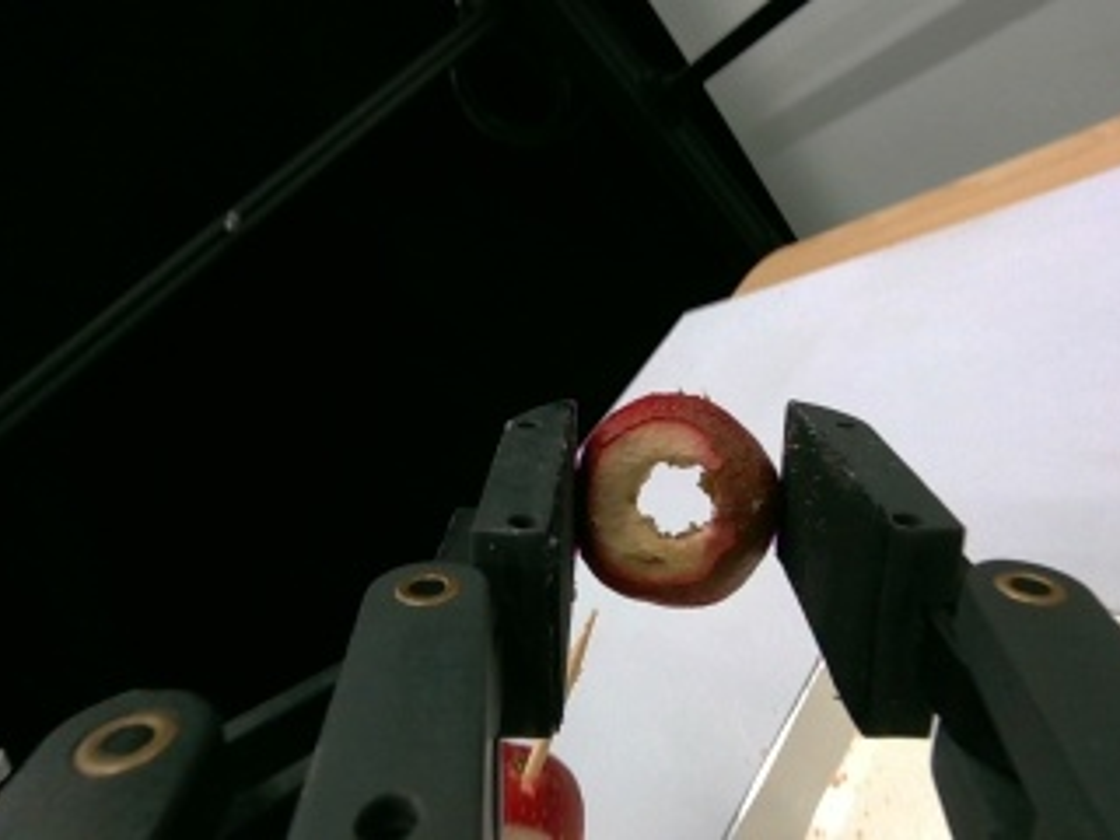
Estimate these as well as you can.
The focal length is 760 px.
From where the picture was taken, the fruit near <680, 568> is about 9 centimeters away.
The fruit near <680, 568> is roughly 2 centimeters across.
